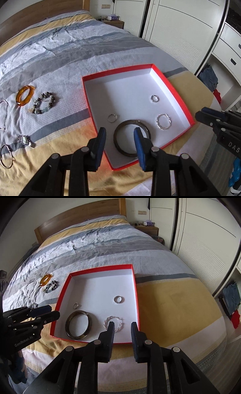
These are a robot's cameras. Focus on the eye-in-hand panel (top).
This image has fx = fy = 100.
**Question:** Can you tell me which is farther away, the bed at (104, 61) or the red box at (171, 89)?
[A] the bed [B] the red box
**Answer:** A

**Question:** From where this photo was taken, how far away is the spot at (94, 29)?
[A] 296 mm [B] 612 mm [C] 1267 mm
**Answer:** B

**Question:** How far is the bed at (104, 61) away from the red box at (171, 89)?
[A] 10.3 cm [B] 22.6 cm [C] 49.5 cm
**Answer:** B

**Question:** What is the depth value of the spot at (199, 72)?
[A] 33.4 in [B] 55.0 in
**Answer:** A

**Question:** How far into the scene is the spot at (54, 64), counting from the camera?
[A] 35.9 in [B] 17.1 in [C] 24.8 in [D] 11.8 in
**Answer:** D

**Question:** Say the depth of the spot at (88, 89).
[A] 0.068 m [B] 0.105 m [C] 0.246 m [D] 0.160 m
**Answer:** C

